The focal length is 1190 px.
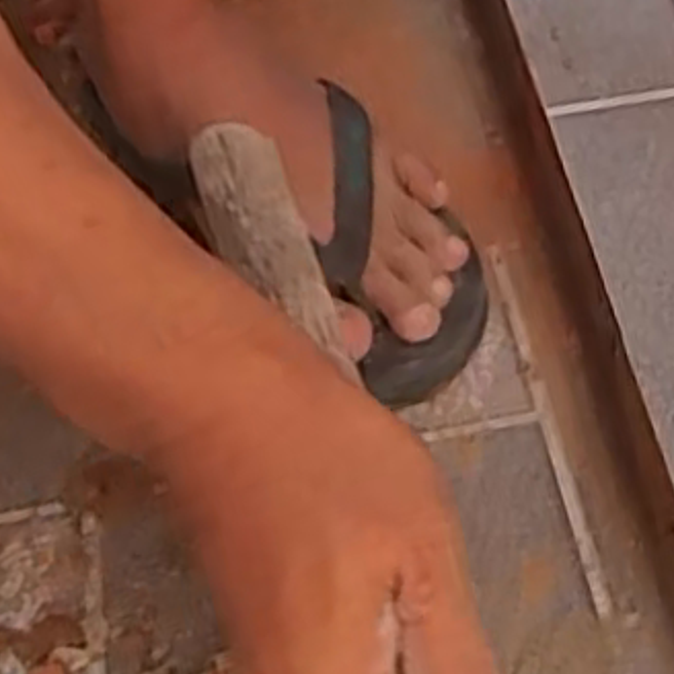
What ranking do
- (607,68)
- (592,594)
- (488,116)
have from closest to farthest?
1. (592,594)
2. (607,68)
3. (488,116)

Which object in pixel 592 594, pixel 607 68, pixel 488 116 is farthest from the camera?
pixel 488 116

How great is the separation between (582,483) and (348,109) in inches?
8.20

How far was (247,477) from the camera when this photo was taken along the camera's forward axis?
0.312 m

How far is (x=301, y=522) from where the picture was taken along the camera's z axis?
311 mm

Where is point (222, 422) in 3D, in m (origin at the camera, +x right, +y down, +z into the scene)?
(-0.029, 0.022, 0.312)

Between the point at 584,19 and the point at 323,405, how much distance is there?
0.982 feet

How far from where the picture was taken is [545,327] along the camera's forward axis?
1.774 feet

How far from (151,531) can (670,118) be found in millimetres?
281

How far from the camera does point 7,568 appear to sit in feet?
1.639

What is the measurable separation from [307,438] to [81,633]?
0.206m

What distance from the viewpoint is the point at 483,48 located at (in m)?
0.647

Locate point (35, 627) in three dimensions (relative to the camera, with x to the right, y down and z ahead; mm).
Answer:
(-120, 117, 483)

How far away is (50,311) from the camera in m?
0.299

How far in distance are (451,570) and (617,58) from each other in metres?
0.297

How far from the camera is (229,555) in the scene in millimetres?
326

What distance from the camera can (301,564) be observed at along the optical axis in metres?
0.310

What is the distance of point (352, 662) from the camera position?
1.026 ft

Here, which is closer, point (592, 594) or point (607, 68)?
point (592, 594)

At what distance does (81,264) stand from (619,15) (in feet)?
1.102

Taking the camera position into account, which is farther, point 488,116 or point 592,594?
point 488,116

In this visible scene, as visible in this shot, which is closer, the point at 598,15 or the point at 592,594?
the point at 592,594

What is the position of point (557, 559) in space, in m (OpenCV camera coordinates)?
(0.090, 0.091, 0.474)
